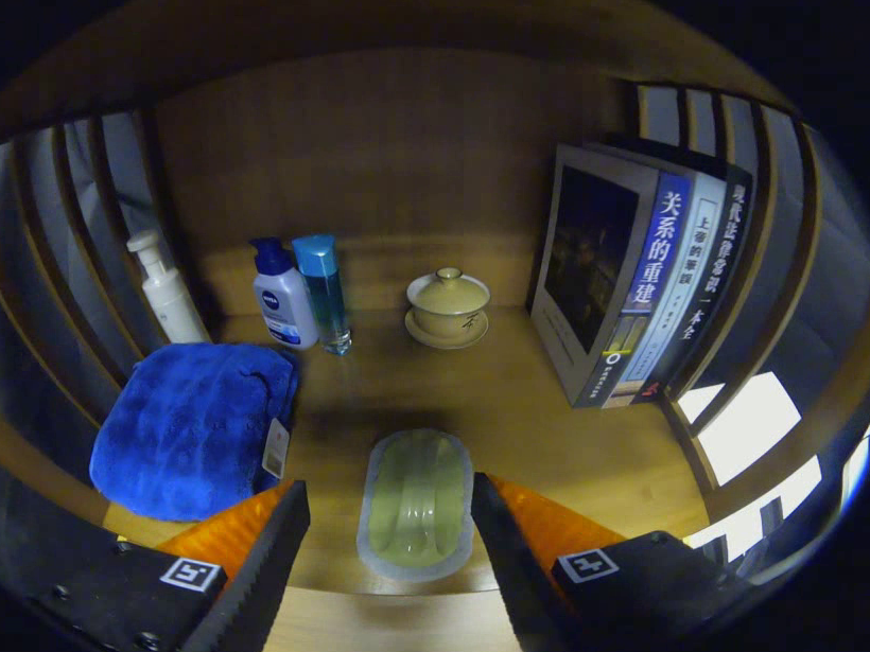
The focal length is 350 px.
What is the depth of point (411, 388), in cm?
33.6
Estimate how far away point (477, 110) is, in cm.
25.6
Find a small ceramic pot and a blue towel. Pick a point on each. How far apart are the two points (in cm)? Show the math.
Small ceramic pot: at (447, 296), depth ~ 33.5 cm
Blue towel: at (178, 450), depth ~ 22.1 cm
Offset in the image plane ~ 26.4 cm
Depth offset = 33.5 - 22.1 = 11.4 cm
Straight-line distance = sqrt(offset in the image plane**2 + depth offset**2) = sqrt(26.4**2 + 11.4**2) = 28.8 cm
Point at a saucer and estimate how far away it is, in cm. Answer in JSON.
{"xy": [447, 344], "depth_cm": 36.3}
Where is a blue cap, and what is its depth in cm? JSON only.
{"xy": [315, 248], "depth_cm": 28.5}
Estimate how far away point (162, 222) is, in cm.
32.2
